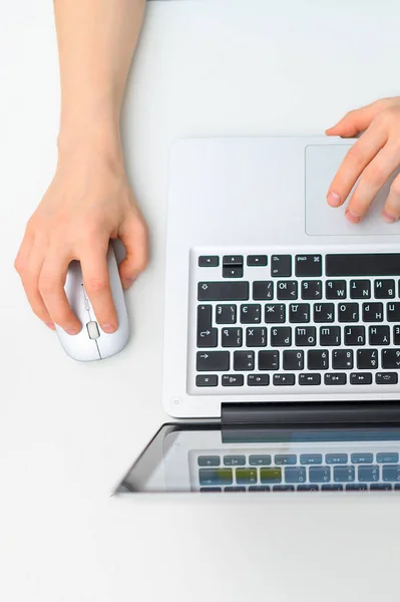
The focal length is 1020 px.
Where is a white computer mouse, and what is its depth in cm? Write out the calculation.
Location: (88, 320)
Endpoints: (92, 360), (110, 245)
Apparent span = sqrt((110 - 92)^2 + (360 - 245)^2) = 116 px
Actual span: about 8.9 cm
Depth = focal length * actual span / apparent span = 1020 * 8.9 / 116 = 78.3 cm
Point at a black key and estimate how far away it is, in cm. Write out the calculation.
Location: (223, 291)
Endpoints: (197, 291), (248, 291)
Apparent span = 248 - 197 = 51 px
Actual span: about 3.8 cm
Depth = focal length * actual span / apparent span = 1020 * 3.8 / 51 = 76.0 cm
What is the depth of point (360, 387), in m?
0.753
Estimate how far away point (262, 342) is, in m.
0.764
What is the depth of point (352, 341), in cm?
76.0
